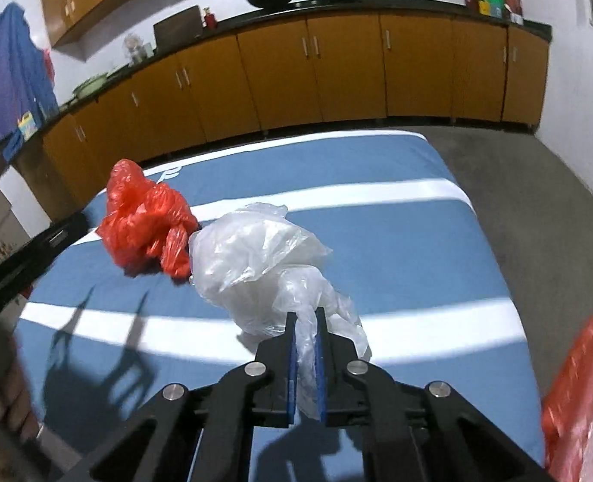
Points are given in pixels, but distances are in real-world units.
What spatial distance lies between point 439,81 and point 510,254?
1077 millimetres

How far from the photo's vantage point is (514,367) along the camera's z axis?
3.96 inches

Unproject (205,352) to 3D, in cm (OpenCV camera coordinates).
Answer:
(-5.8, 7.0, 15.0)

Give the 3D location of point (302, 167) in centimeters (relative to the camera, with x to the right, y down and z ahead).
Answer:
(0.6, -8.0, 27.9)

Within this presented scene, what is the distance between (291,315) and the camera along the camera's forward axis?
0.10m

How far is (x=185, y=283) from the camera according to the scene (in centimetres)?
19.5

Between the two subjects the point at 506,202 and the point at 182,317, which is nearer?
the point at 182,317

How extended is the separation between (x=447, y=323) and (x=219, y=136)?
173.7cm

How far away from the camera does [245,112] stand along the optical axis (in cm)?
146.4

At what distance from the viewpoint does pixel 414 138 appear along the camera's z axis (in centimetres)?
29.2

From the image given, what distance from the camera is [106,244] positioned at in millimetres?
198

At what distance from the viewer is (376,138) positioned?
0.30m

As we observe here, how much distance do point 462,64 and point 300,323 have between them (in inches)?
66.63

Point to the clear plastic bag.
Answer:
(263, 263)

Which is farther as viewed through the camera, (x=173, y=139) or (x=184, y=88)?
(x=173, y=139)

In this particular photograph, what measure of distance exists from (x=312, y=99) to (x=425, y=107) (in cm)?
67.5

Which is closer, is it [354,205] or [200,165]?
[354,205]

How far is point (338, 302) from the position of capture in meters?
0.12
